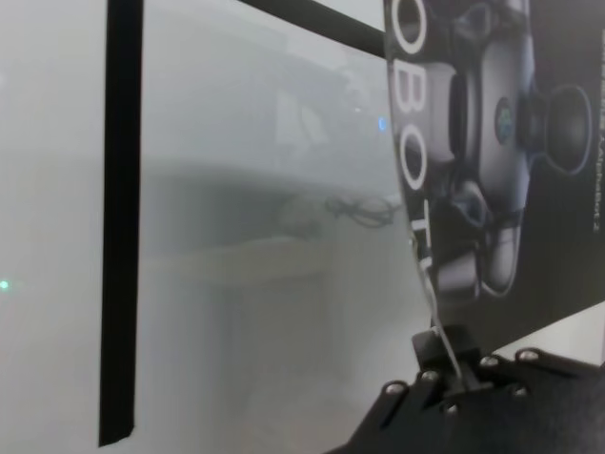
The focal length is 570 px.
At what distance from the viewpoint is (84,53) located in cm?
20.5

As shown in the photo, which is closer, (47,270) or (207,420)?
(47,270)

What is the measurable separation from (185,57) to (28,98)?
6.9 cm

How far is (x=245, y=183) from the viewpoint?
0.270 m

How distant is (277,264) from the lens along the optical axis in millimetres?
290

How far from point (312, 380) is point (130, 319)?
0.397 feet

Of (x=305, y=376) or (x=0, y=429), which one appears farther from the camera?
(x=305, y=376)

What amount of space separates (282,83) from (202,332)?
0.411 feet

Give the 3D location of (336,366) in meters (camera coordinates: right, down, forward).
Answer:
(0.020, 0.081, 0.329)

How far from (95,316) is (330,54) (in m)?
0.179

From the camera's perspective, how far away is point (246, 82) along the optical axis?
26.5 cm

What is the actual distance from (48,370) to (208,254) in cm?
8.0

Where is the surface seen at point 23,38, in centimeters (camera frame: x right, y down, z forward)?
(-9.0, -6.1, 18.9)

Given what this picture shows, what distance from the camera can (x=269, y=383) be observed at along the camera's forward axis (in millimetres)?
291

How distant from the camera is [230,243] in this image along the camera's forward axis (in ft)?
0.873

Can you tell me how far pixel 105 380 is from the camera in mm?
224

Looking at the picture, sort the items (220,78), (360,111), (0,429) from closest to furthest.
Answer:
(0,429)
(220,78)
(360,111)

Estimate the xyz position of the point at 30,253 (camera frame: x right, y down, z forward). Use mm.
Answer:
(-93, 9, 198)

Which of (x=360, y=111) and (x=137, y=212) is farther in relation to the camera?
(x=360, y=111)

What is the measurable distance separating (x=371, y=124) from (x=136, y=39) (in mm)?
157

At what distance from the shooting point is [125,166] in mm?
222

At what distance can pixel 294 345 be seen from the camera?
0.993 feet

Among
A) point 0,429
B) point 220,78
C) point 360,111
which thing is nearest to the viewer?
point 0,429
